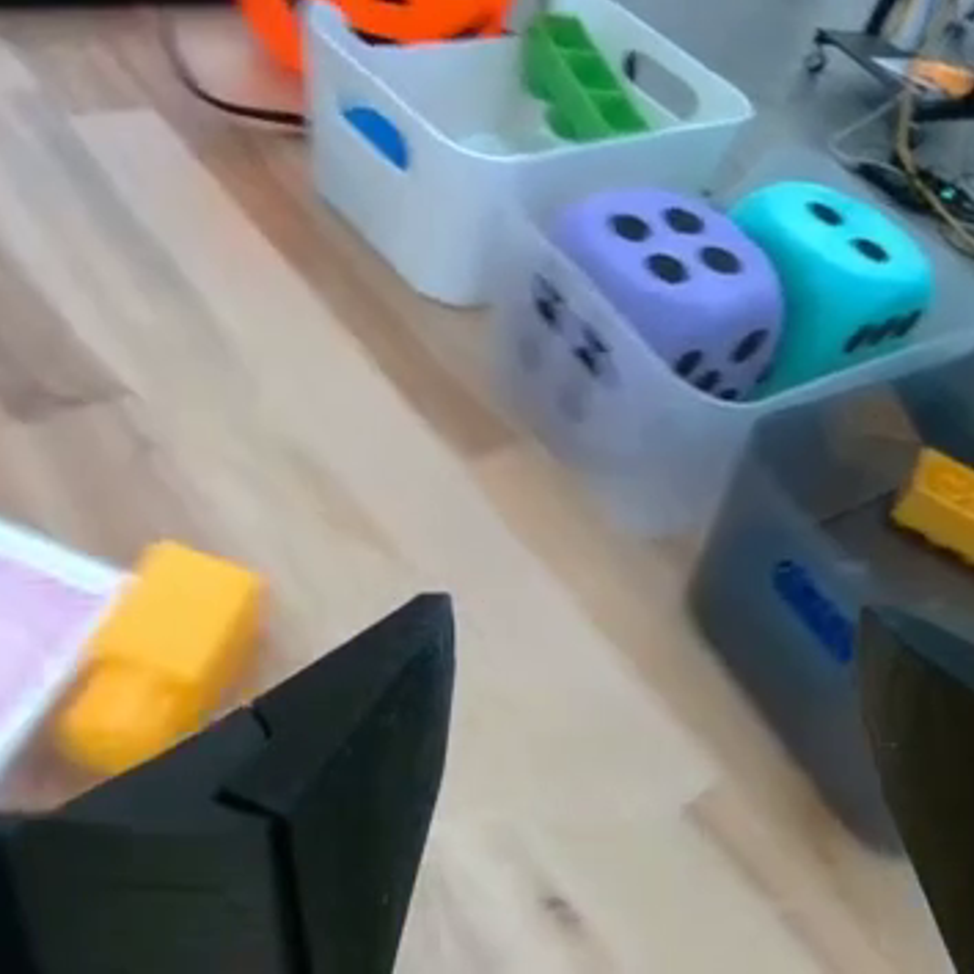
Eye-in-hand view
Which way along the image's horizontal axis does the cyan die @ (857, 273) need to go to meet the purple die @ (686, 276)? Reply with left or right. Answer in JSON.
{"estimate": "left"}
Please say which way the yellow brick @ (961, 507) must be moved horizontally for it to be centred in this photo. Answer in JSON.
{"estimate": "left"}
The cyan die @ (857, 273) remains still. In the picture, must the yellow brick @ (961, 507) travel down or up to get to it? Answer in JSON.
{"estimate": "up"}
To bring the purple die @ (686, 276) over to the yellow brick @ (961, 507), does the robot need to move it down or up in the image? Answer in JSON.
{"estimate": "down"}
